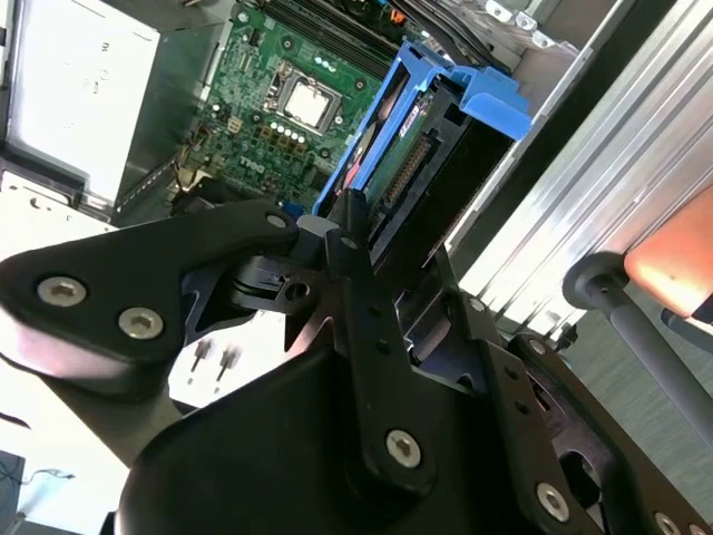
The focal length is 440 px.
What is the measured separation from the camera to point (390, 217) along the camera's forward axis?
13.9 centimetres

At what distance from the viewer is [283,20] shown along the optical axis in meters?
0.382

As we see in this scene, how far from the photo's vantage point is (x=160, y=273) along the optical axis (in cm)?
7.9

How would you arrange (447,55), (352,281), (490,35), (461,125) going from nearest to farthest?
(352,281) → (461,125) → (447,55) → (490,35)

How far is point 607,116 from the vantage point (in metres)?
0.442

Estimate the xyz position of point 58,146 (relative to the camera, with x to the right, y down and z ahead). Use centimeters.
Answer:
(-20.7, -8.3, 30.4)

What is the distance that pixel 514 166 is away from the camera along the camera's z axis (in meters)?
0.296

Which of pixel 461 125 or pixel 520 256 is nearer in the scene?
pixel 461 125

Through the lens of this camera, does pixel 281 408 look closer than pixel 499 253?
Yes

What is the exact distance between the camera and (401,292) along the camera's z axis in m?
0.144

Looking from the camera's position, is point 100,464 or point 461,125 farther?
point 461,125

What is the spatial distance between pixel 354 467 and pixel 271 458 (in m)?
0.012

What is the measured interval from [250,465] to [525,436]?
0.161ft

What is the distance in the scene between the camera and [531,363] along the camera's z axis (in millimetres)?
113

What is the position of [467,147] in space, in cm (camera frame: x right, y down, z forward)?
(3.2, -3.3, 12.5)

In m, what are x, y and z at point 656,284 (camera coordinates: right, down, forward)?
(0.330, 0.022, 0.478)

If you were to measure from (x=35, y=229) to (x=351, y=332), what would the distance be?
1.108 feet

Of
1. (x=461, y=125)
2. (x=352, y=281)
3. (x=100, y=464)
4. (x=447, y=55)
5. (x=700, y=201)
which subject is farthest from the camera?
(x=700, y=201)

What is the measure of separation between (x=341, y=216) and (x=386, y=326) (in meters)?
0.060

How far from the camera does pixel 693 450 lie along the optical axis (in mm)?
2035

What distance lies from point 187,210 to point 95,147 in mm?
76

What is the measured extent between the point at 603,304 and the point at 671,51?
0.875 ft

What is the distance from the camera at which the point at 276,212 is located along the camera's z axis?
0.115 m
